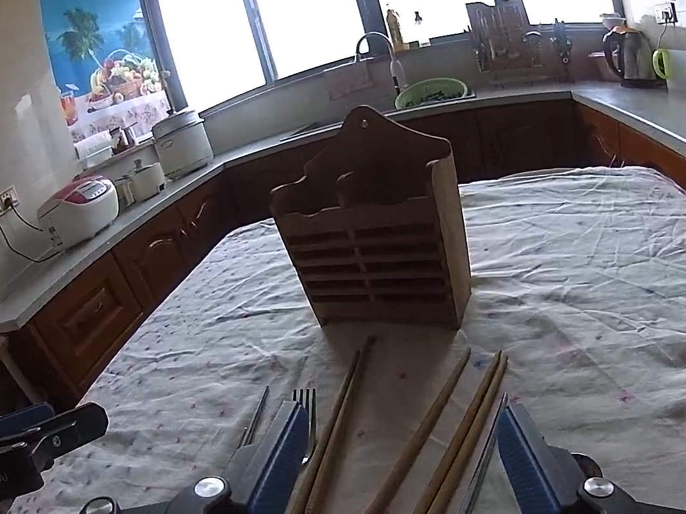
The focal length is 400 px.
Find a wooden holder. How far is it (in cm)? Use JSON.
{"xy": [372, 223], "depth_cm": 29.8}
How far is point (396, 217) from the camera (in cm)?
28.8
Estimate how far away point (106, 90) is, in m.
1.46
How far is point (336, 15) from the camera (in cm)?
170.8
